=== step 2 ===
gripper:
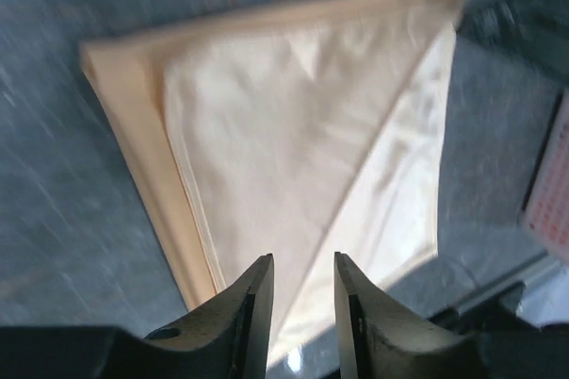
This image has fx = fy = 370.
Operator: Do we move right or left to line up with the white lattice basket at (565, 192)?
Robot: Right, I think.
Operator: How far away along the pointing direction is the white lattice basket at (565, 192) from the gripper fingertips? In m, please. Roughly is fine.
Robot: Estimated 0.21 m.
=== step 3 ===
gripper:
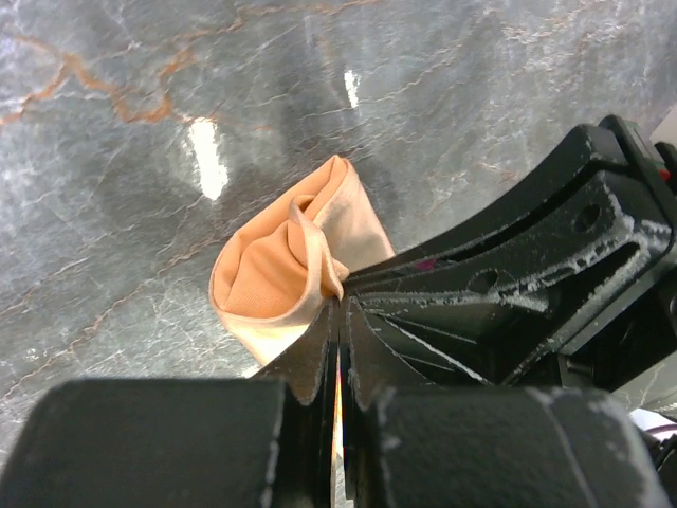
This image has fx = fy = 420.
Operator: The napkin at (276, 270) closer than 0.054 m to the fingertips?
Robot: yes
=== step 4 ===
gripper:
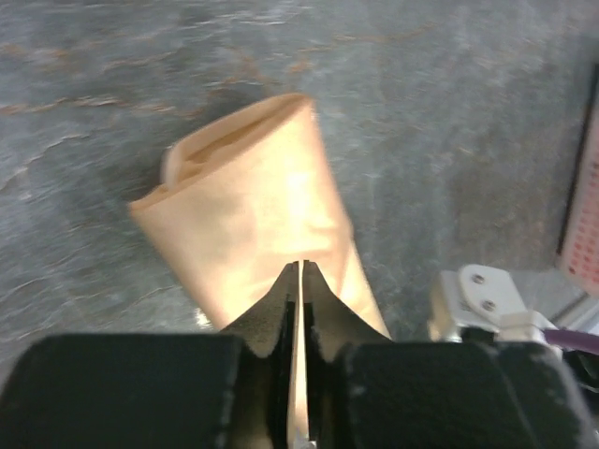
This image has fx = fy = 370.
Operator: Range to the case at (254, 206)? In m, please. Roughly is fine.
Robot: Around 0.16 m.
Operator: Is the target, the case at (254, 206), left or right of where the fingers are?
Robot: Looks like left.
